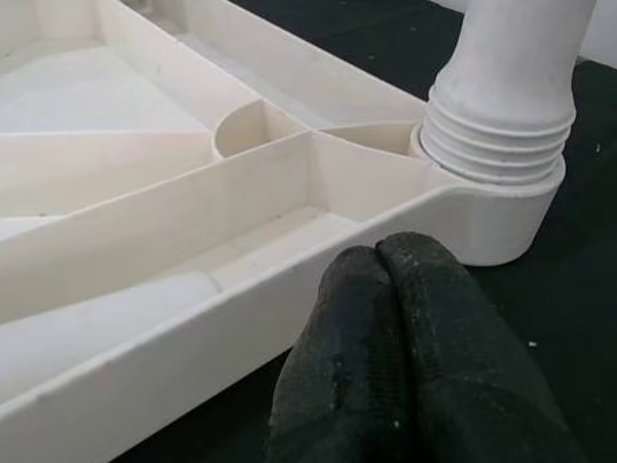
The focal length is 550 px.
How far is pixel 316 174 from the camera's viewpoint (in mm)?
238

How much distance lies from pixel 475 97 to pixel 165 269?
5.26 inches

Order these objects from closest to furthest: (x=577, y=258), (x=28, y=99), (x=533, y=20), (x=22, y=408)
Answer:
(x=22, y=408) → (x=533, y=20) → (x=577, y=258) → (x=28, y=99)

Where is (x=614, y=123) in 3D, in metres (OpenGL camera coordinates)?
(0.190, 0.067, -0.321)

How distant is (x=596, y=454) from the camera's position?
16.9 centimetres

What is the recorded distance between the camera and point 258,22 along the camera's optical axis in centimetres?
32.8

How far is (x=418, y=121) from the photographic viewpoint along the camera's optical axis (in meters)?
0.242

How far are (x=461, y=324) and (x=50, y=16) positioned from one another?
0.372 m

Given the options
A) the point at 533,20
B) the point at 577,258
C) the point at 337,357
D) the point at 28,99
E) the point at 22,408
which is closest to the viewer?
the point at 337,357

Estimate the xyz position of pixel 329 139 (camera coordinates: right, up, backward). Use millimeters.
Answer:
(9, 38, -224)

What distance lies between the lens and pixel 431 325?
6.7 centimetres

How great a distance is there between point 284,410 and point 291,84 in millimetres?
276

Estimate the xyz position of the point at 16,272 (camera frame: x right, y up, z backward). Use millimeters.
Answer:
(-92, -13, -180)

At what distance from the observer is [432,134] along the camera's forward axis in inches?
8.02

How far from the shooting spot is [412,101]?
248 millimetres

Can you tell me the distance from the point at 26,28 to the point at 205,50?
0.109 meters

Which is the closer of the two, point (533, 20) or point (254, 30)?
point (533, 20)

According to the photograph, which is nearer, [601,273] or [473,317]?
[473,317]

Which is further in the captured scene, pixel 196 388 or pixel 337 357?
pixel 196 388

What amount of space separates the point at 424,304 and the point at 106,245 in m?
0.152

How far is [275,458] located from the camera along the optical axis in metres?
0.064

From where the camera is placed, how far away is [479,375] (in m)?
0.061

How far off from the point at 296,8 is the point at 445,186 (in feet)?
1.007
